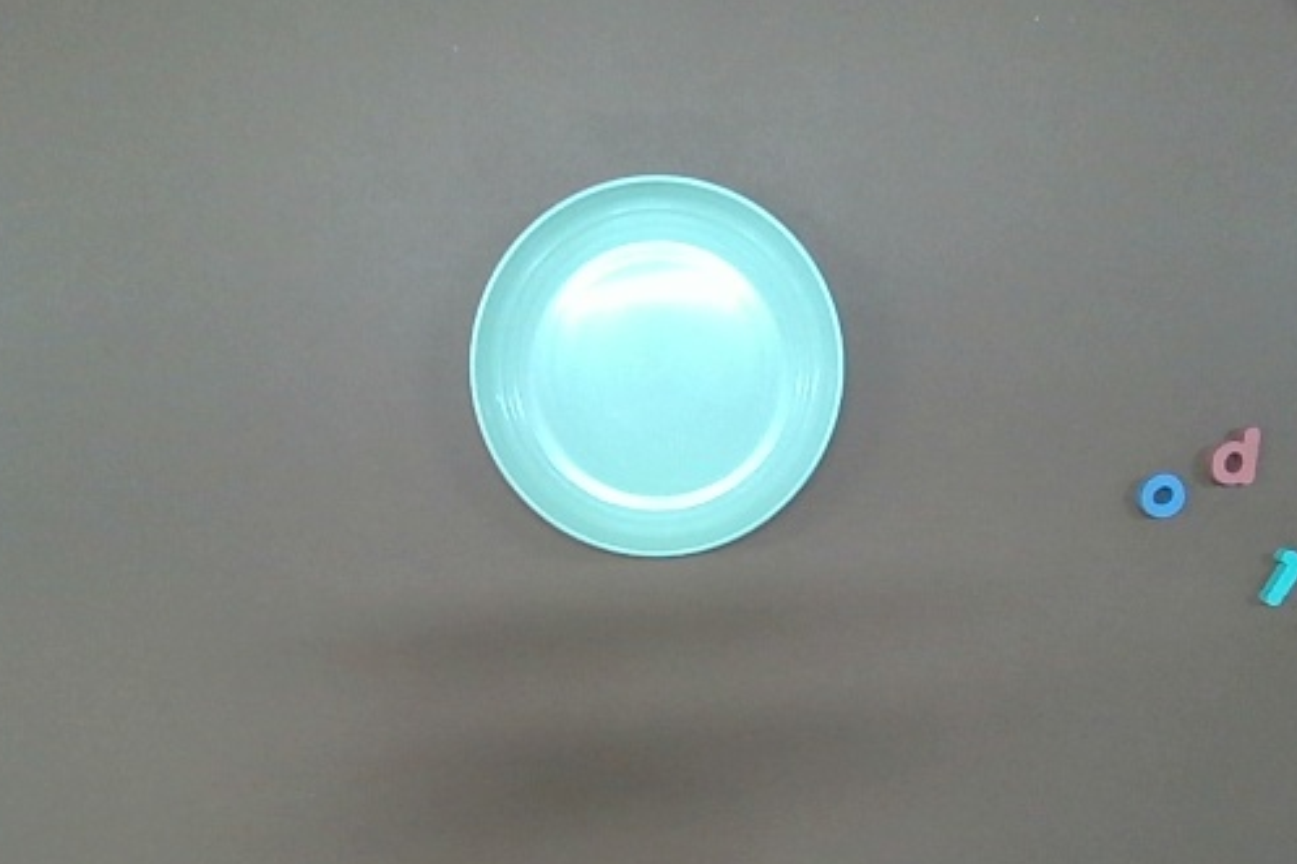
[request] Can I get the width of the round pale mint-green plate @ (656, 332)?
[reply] 20 cm.
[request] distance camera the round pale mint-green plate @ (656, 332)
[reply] 55 cm.
